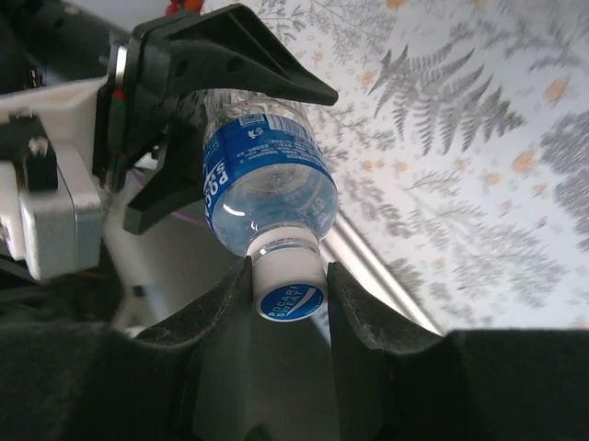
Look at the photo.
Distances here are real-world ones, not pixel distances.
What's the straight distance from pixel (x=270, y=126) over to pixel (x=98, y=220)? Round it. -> ~0.08 m
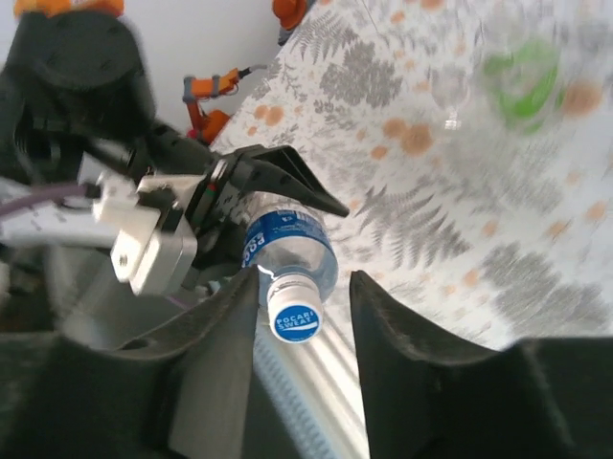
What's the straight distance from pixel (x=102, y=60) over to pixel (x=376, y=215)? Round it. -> ~0.37 m
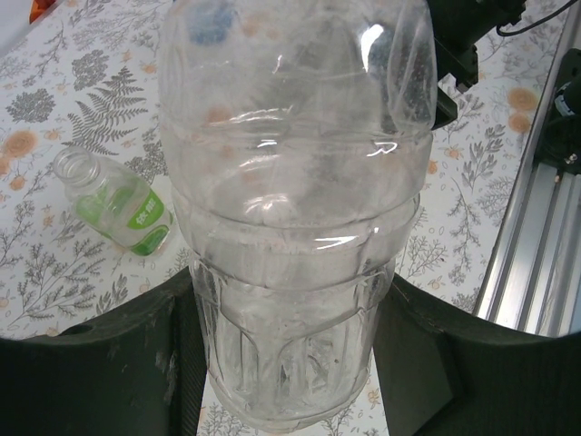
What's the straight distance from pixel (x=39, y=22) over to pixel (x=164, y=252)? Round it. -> ~0.44 m
